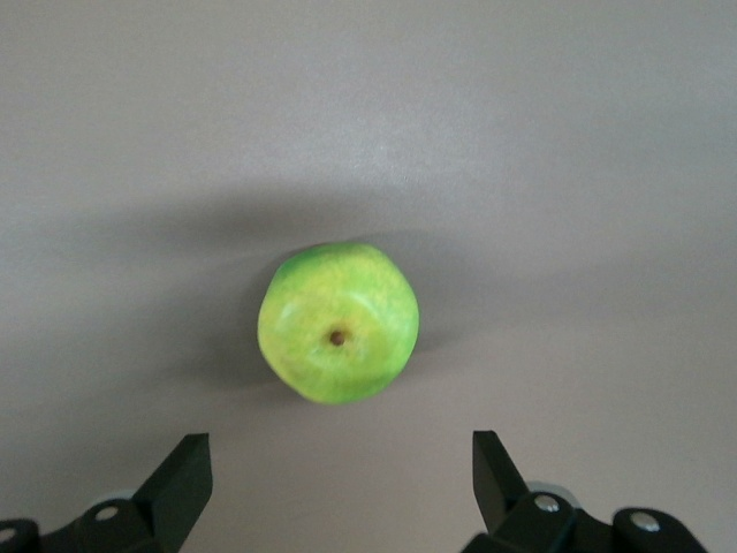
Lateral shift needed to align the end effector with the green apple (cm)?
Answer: left: 0.4 cm
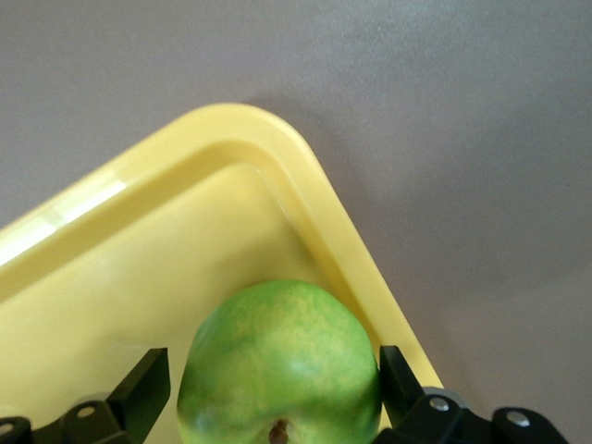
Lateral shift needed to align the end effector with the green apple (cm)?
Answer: right: 0.5 cm
